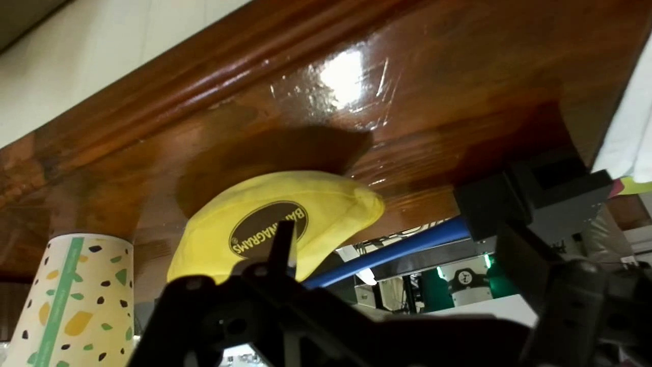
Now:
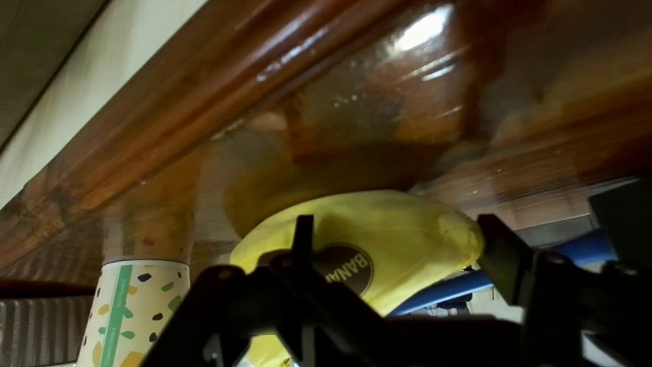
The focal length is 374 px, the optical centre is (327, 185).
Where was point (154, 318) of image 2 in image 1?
[102, 284]
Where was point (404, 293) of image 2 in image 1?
[329, 241]
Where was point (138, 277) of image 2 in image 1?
[89, 248]
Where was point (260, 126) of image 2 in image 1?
[244, 102]
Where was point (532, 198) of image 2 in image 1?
[419, 192]
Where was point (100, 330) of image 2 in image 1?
[48, 292]
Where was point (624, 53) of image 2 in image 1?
[453, 82]
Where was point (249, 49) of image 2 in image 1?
[249, 50]
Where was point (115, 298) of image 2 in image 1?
[66, 265]
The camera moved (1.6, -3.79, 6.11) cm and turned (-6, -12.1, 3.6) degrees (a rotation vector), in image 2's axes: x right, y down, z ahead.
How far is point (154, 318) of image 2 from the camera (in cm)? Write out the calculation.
Match in image 1: (102, 284)
Lens distortion: small
Without the rotation = (102, 284) rotated by (6, 12.1, -3.6) degrees = (207, 246)
Disparity in y = 246 - 318 = -72 px
Pixels from centre = 246 - 185 = 61 px
Depth = (focal length × move down - pixels from centre × move ahead) / disparity = (374 × (-3.79) - 61 × 6.11) / (-72) = (-1417.46 - 372.71) / (-72) = -1790.17 / (-72) = 24.9 cm
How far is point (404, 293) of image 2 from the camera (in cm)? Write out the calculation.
Match in image 1: (329, 241)
Lens distortion: small
Without the rotation = (329, 241) rotated by (6, 12.1, -3.6) degrees = (411, 199)
Disparity in y = 199 - 293 = -94 px
Pixels from centre = 199 - 185 = 14 px
Depth = (focal length × move down - pixels from centre × move ahead) / disparity = (374 × (-3.79) - 14 × 6.11) / (-94) = (-1417.46 - 85.54) / (-94) = -1503 / (-94) = 16.0 cm
